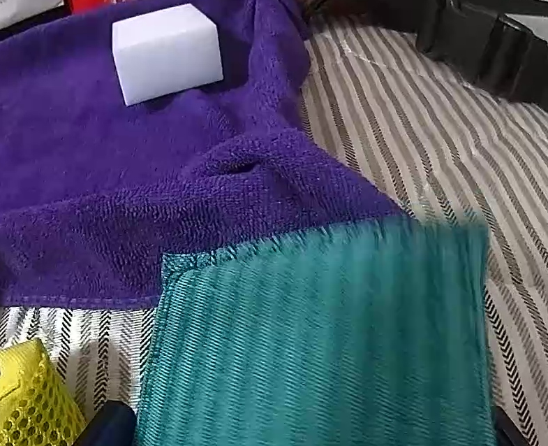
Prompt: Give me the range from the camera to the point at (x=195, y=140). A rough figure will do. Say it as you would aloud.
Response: Eighteen centimetres

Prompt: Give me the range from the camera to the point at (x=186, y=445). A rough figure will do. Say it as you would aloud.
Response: Nine centimetres

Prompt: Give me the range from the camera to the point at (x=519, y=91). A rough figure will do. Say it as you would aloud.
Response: Twenty centimetres

